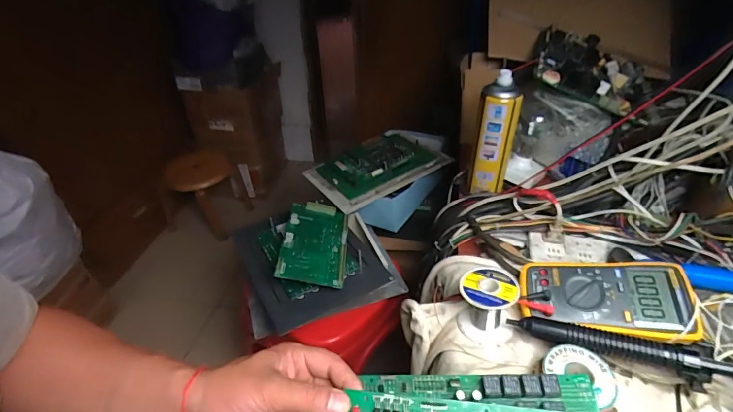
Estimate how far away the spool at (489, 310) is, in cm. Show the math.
Edge pixels: (488, 266), (488, 345)
True size ≈ 9.3 cm
Size in the image = 345 − 266 = 79 px
Focal length ≈ 400 px
Depth = focal length × true size / size in the image = 400 × 9.3 / 79 = 47.1 cm
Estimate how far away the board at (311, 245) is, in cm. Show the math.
Edge pixels: (323, 204), (307, 284)
True size ≈ 15.4 cm
Size in the image = √((323 − 307)² + (284 − 204)²) = 82 px
Depth = focal length × true size / size in the image = 400 × 15.4 / 82 = 75.1 cm
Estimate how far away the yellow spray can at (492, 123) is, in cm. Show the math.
Edge pixels: (507, 69), (483, 192)
True size ≈ 21.4 cm
Size in the image = √((507 − 483)² + (192 − 69)²) = 125 px
Depth = focal length × true size / size in the image = 400 × 21.4 / 125 = 68.5 cm
